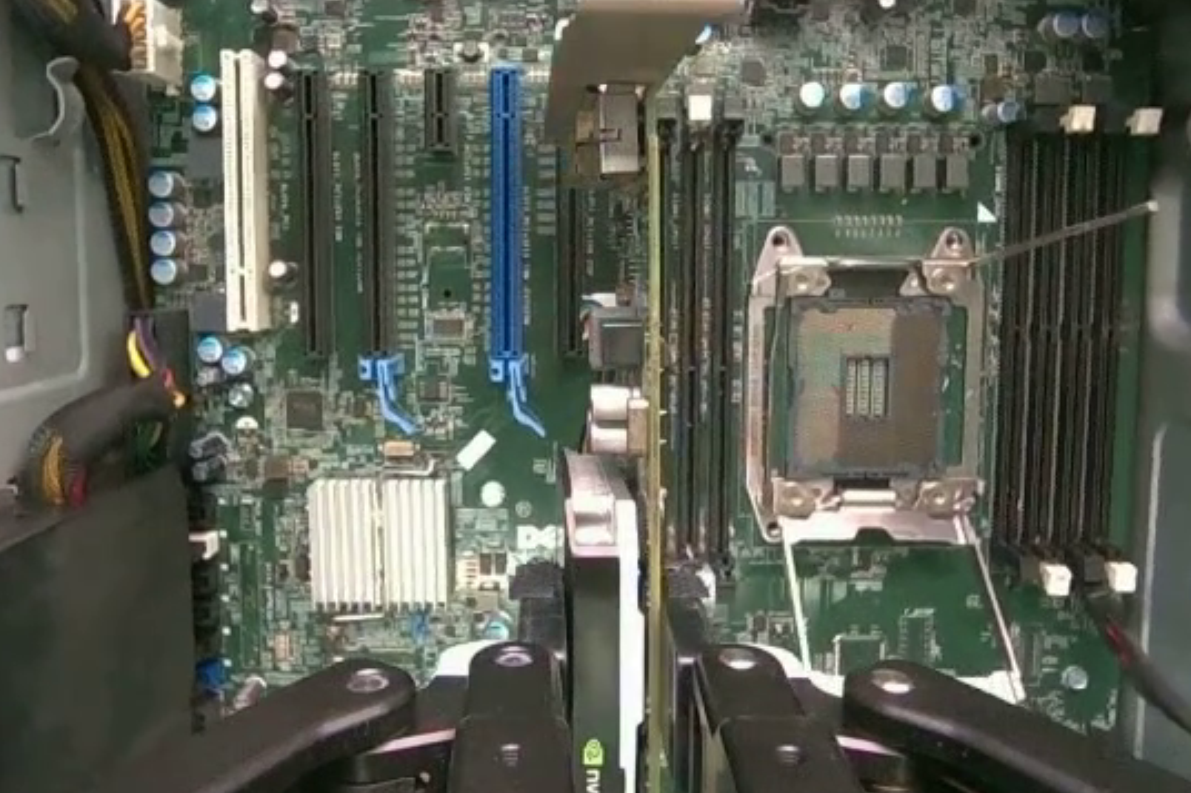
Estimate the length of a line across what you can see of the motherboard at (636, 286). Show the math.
True span ≈ 31.6 cm
Edge pixels: (155, 266), (1138, 307)
Span in the image = √((1138 − 155)² + (307 − 266)²) = 984 px
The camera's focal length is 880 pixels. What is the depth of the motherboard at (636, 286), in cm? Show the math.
Depth = focal length × true span ÷ span in the image = 880 × 31.6 ÷ 984 = 28.3 cm
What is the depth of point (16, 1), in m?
0.211
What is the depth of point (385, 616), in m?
0.288
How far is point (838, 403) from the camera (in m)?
0.283
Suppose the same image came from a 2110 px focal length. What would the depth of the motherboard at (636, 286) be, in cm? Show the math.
Depth = focal length × true span ÷ span in the image = 2110 × 31.6 ÷ 984 = 67.8 cm
